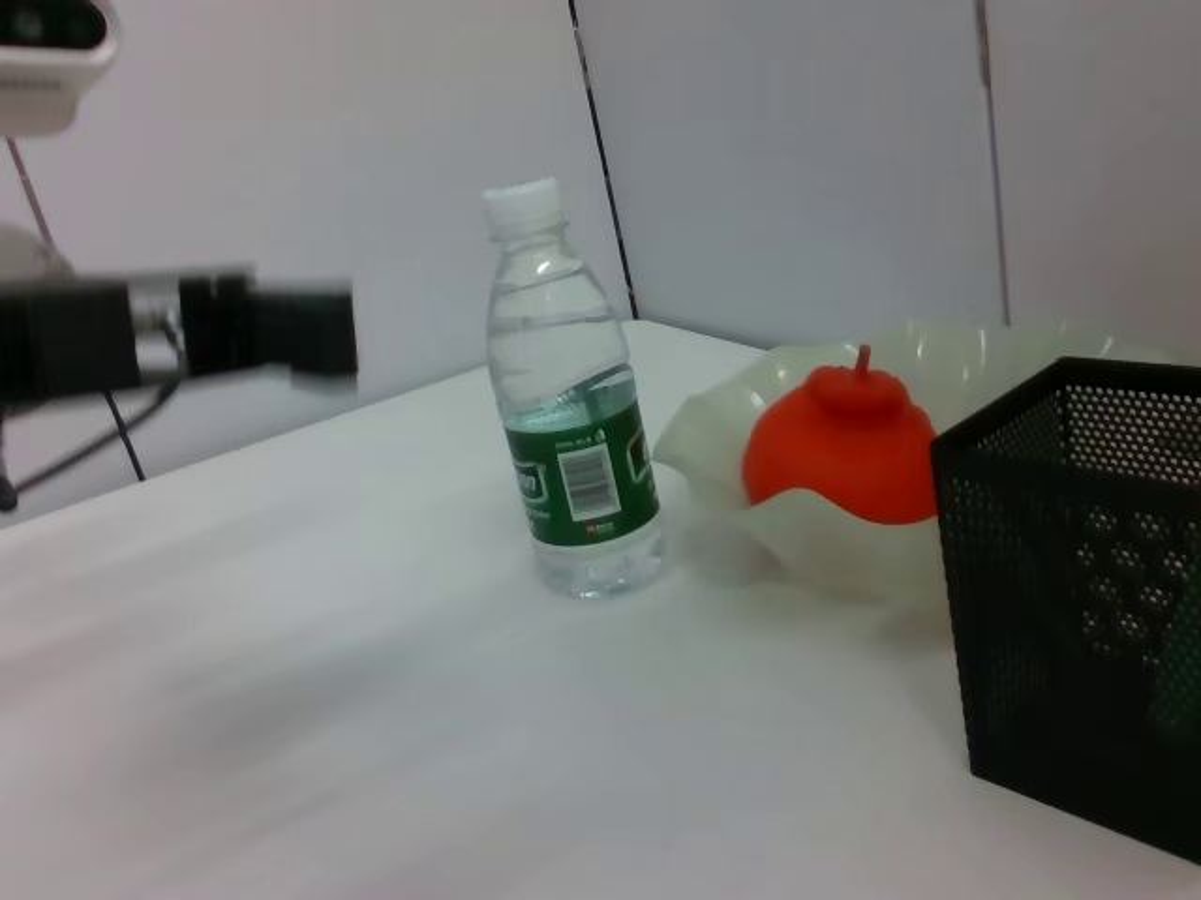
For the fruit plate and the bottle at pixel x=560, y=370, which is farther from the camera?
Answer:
The fruit plate.
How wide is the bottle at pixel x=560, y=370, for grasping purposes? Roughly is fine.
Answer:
I'd put it at 58mm.
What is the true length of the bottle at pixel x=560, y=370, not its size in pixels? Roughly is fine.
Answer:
close to 179mm
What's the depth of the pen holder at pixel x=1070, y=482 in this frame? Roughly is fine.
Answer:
I'd say 280mm.
